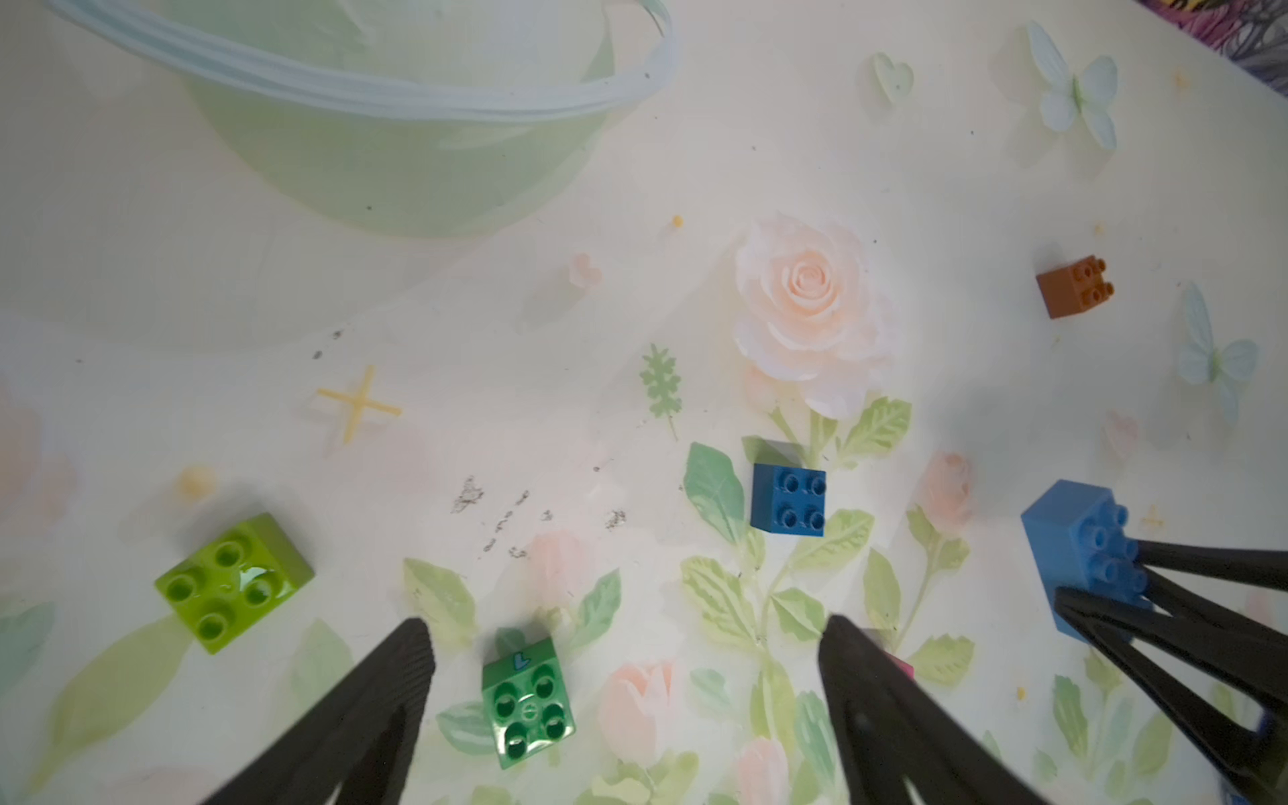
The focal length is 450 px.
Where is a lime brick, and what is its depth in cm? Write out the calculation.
Position in the image: (233, 581)
Edge pixels: (208, 544), (263, 617)
Size in the image = √((263 - 208)² + (617 - 544)²) = 91 px
Real size ≈ 3.1 cm
Depth = focal length · real size / size in the image = 450 · 3.1 / 91 = 15.3 cm
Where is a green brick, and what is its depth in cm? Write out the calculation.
Position in the image: (530, 704)
Edge pixels: (486, 713), (566, 692)
Size in the image = √((566 - 486)² + (713 - 692)²) = 83 px
Real size ≈ 3.2 cm
Depth = focal length · real size / size in the image = 450 · 3.2 / 83 = 17.3 cm
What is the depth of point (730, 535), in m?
0.241
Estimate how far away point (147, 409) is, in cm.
17.7
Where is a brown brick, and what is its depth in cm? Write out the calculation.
Position in the image: (1076, 286)
Edge pixels: (1068, 265), (1085, 311)
Size in the image = √((1085 - 1068)² + (311 - 265)²) = 49 px
Real size ≈ 3.3 cm
Depth = focal length · real size / size in the image = 450 · 3.3 / 49 = 30.3 cm
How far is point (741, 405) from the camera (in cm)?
25.1
